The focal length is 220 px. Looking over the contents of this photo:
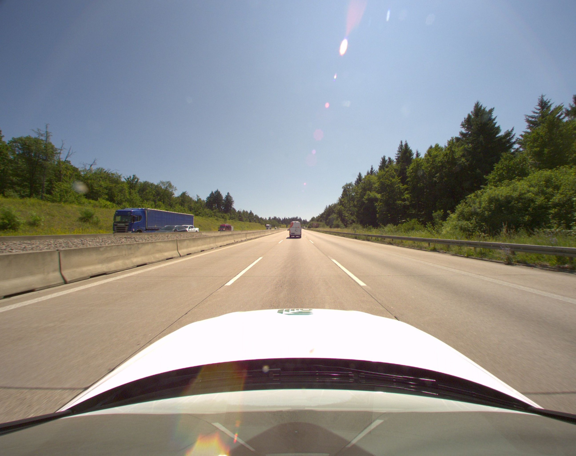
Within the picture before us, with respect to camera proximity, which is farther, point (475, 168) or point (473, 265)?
point (475, 168)

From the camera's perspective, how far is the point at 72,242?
898cm

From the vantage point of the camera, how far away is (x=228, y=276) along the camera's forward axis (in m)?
6.93

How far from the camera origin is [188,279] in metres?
6.46

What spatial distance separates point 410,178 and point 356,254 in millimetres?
50623

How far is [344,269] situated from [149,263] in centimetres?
868

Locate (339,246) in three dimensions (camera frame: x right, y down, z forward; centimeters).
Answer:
(401, 170, 1841)

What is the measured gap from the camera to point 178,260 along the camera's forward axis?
1059 cm

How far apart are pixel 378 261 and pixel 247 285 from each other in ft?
21.8

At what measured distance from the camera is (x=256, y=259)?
10.7 m

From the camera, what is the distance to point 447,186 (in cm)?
5020

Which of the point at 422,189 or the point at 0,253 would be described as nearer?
the point at 0,253

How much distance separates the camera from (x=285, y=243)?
22.8m

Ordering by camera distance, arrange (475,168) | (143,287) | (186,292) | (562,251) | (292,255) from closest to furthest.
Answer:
(186,292) < (143,287) < (562,251) < (292,255) < (475,168)

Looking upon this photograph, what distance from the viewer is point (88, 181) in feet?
198

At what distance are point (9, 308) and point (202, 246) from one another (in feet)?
38.0

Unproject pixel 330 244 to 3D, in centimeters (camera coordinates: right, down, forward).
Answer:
(373, 171, 2099)

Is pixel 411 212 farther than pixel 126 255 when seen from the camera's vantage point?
Yes

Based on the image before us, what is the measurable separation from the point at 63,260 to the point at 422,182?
191 ft

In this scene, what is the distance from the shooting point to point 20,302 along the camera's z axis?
4.64 metres

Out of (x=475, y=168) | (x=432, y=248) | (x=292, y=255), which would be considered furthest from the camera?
(x=475, y=168)

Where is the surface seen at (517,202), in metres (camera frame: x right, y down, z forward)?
(14.69, -1.54, 14.02)

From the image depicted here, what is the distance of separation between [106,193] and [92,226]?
4192 cm
